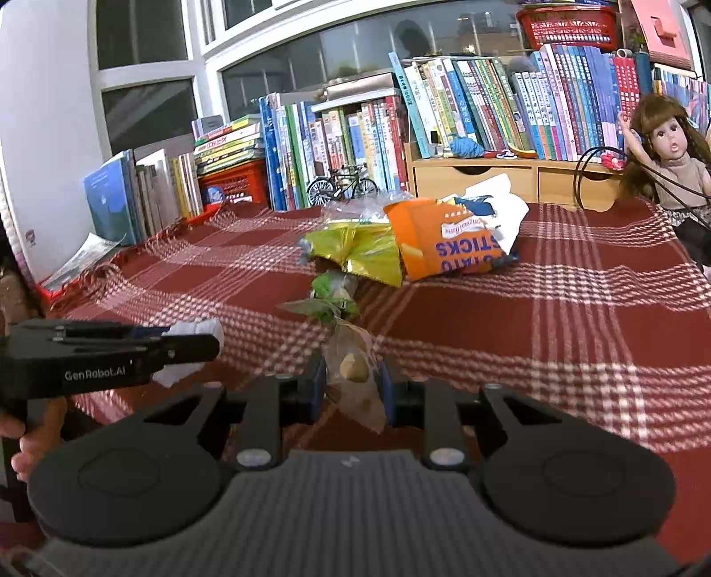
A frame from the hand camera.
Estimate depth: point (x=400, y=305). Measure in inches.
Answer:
Close to 12.0 in.
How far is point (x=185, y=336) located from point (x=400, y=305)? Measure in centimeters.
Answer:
roughly 19.0 cm
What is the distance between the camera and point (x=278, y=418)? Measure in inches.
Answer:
Close to 2.8 in.
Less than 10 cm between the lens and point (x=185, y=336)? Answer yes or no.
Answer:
No
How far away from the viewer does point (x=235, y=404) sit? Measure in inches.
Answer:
3.2 in or so.
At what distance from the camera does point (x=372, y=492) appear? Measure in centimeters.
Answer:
Its depth is about 4.8 cm.
